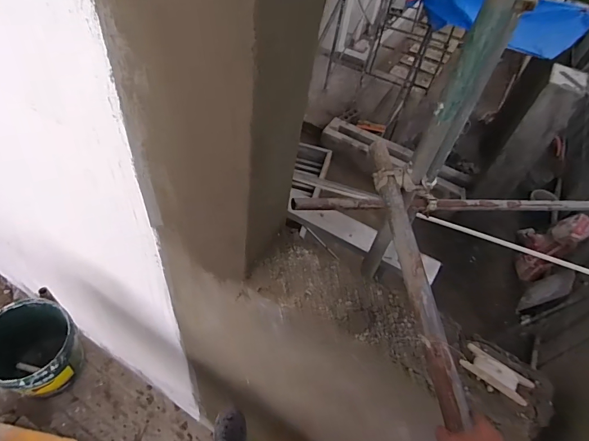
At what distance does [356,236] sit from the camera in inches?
69.92

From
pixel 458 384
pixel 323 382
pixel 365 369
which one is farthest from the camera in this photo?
pixel 323 382

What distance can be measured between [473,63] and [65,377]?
1.59 m

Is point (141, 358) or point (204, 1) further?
point (141, 358)

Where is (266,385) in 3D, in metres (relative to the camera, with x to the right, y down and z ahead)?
(-0.110, 0.649, 1.484)

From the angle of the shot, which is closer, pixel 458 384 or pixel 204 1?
pixel 204 1

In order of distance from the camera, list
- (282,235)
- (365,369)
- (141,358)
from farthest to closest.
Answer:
(141,358) → (282,235) → (365,369)

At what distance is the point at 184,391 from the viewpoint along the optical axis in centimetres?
258.3

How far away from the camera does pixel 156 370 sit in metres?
2.60

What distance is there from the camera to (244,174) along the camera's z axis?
0.71 m

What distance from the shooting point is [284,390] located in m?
1.41

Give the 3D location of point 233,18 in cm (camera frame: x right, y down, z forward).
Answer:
(-8.4, -27.6, 52.5)

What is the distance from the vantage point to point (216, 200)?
2.668 ft

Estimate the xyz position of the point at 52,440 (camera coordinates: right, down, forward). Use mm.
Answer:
(-814, 740, 1236)

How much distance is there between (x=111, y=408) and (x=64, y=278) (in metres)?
1.04

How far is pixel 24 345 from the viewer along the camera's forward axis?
1.42 metres

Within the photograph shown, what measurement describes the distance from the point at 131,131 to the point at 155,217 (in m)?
0.28

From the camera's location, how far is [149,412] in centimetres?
145.4

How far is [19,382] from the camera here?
4.065ft

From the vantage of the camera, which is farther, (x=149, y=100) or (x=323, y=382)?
(x=323, y=382)

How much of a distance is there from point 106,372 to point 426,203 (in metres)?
1.47

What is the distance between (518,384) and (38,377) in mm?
1445

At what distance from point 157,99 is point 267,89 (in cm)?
22.6
